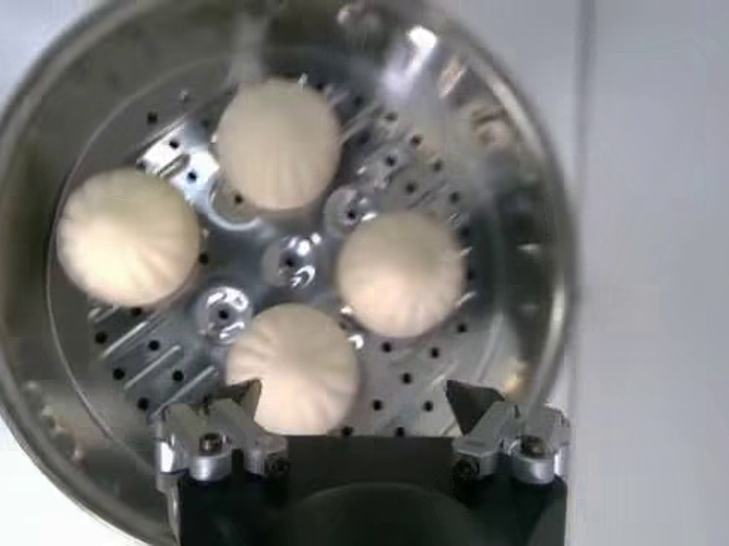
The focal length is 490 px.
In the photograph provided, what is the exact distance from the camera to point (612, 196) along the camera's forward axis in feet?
1.69

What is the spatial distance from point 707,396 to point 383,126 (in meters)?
0.44

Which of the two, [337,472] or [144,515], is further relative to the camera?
[144,515]

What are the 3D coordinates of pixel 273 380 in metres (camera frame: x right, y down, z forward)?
(-0.047, 0.055, 0.247)

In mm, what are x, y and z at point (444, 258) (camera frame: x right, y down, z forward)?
(44, -8, 274)

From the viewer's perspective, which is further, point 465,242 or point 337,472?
point 465,242

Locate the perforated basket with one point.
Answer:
(15,193)

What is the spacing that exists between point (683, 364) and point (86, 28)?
57.3 cm

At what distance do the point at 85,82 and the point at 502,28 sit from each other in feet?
1.44

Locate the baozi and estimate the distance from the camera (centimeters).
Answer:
(290, 368), 24.6 centimeters

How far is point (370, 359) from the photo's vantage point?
304mm

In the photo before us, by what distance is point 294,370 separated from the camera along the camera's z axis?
0.24m

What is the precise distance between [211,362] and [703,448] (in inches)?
19.25

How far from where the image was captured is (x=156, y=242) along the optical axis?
9.85 inches

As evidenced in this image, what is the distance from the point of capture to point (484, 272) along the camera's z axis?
314 millimetres

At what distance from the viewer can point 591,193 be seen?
0.51 m

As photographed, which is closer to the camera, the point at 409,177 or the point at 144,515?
the point at 144,515

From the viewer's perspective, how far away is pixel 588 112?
53.3 cm

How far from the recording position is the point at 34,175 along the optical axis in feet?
0.81
